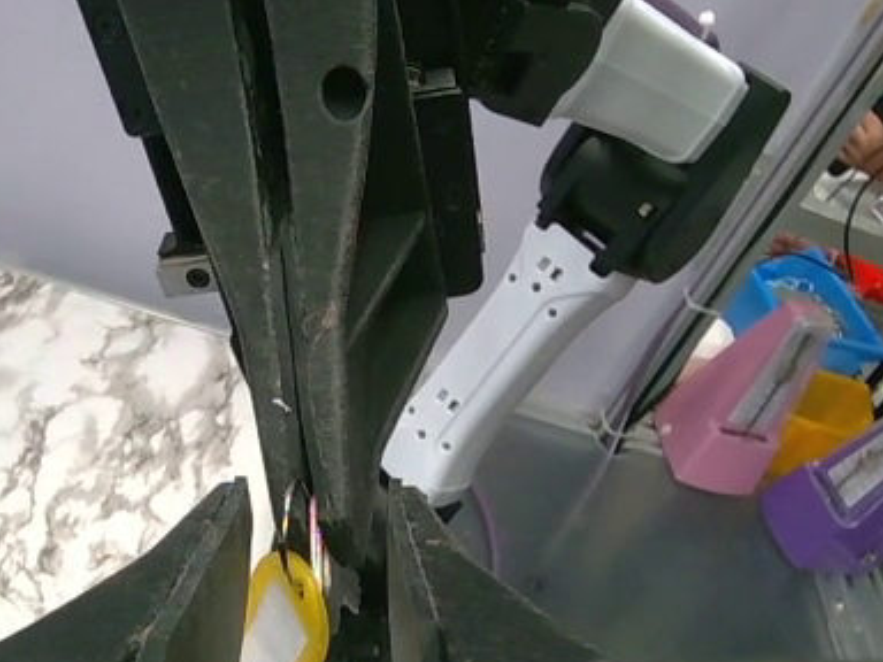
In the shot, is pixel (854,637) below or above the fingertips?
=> Below
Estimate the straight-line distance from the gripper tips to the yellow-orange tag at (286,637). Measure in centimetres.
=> Approximately 2.2 cm
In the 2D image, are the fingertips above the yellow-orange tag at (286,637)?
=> Yes
